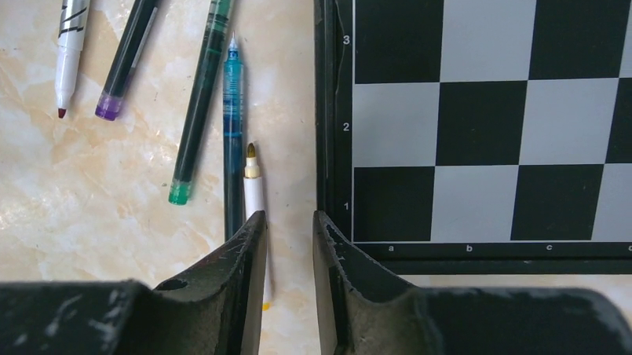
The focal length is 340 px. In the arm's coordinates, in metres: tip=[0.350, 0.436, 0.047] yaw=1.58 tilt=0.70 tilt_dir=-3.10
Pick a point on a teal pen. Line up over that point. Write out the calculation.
Teal pen: at (233, 66)
Spot straight below the gripper: (292, 200)
Offset right in the image ≈ -0.027 m
Offset up in the image ≈ 0.065 m
Image right, in the arm's axes = (cos(yaw), sin(yaw)) = (cos(1.58), sin(1.58)) = (-0.009, 1.000)
Image up, in the arm's axes = (-sin(yaw), cos(yaw)) = (-1.000, -0.009)
Move = offset right × image right + offset up × image up = -0.027 × (-0.009, 1.000) + 0.065 × (-1.000, -0.009) = (-0.065, -0.028) m
Goal = tip + move = (0.350, 0.436) + (-0.065, -0.028) = (0.285, 0.408) m
Length of the move = √((-0.065)² + (-0.028)²) = 0.071 m
Lined up to begin with (within 0.02 m)? 0.071 ≥ 0.02, so no
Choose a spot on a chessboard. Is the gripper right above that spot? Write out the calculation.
Chessboard: at (483, 129)
Spot straight below the gripper: (292, 200)
Offset right in the image ≈ 0.081 m
Offset up in the image ≈ 0.038 m
Image right, in the arm's axes = (cos(yaw), sin(yaw)) = (cos(1.58), sin(1.58)) = (-0.009, 1.000)
Image up, in the arm's axes = (-sin(yaw), cos(yaw)) = (-1.000, -0.009)
Move = offset right × image right + offset up × image up = 0.081 × (-0.009, 1.000) + 0.038 × (-1.000, -0.009) = (-0.039, 0.081) m
Goal = tip + move = (0.350, 0.436) + (-0.039, 0.081) = (0.311, 0.517) m
Length of the move = √((-0.039)² + 0.081²) = 0.090 m
Lined up (within 0.02 m)? 0.090 ≥ 0.02, so no
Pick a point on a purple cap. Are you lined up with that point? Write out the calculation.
Purple cap: at (111, 103)
Spot straight below the gripper: (292, 200)
Offset right in the image ≈ -0.088 m
Offset up in the image ≈ 0.048 m
Image right, in the arm's axes = (cos(yaw), sin(yaw)) = (cos(1.58), sin(1.58)) = (-0.009, 1.000)
Image up, in the arm's axes = (-sin(yaw), cos(yaw)) = (-1.000, -0.009)
Move = offset right × image right + offset up × image up = -0.088 × (-0.009, 1.000) + 0.048 × (-1.000, -0.009) = (-0.047, -0.088) m
Goal = tip + move = (0.350, 0.436) + (-0.047, -0.088) = (0.303, 0.348) m
Length of the move = √((-0.047)² + (-0.088)²) = 0.100 m
Lined up (within 0.02 m)? 0.100 ≥ 0.02, so no
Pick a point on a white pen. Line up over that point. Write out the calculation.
White pen: at (73, 9)
Spot straight below the gripper: (292, 200)
Offset right in the image ≈ -0.100 m
Offset up in the image ≈ 0.090 m
Image right, in the arm's axes = (cos(yaw), sin(yaw)) = (cos(1.58), sin(1.58)) = (-0.009, 1.000)
Image up, in the arm's axes = (-sin(yaw), cos(yaw)) = (-1.000, -0.009)
Move = offset right × image right + offset up × image up = -0.100 × (-0.009, 1.000) + 0.090 × (-1.000, -0.009) = (-0.089, -0.101) m
Goal = tip + move = (0.350, 0.436) + (-0.089, -0.101) = (0.261, 0.335) m
Length of the move = √((-0.089)² + (-0.101)²) = 0.135 m
Lined up to begin with (within 0.02 m)? 0.135 ≥ 0.02, so no
